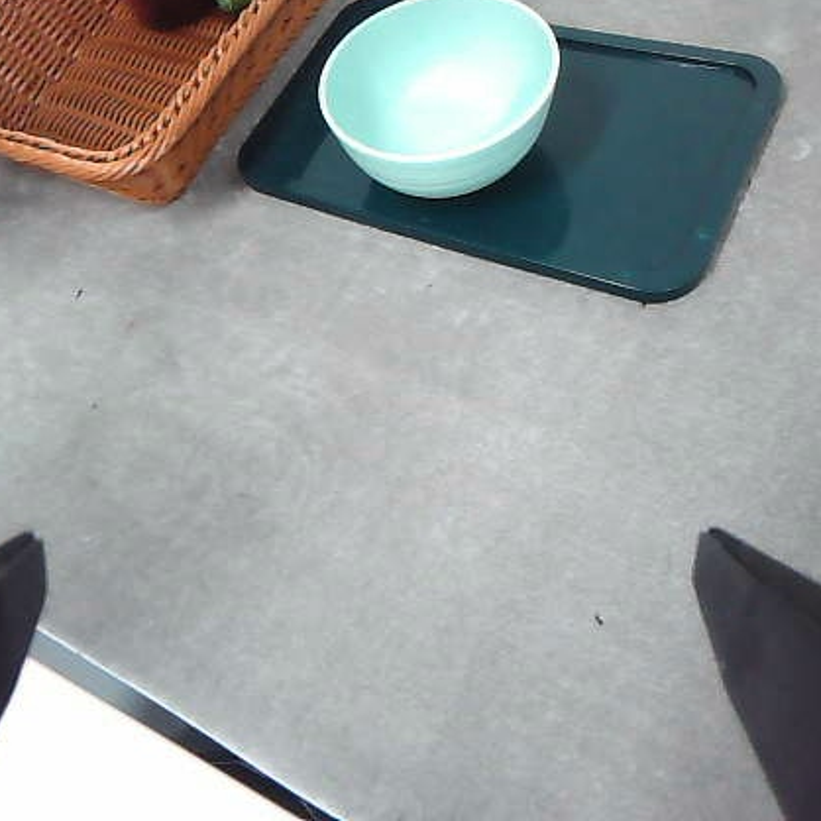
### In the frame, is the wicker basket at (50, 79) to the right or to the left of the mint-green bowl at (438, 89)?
Left

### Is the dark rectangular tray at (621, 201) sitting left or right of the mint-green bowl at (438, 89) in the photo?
Right

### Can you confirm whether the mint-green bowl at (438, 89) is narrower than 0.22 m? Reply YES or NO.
YES

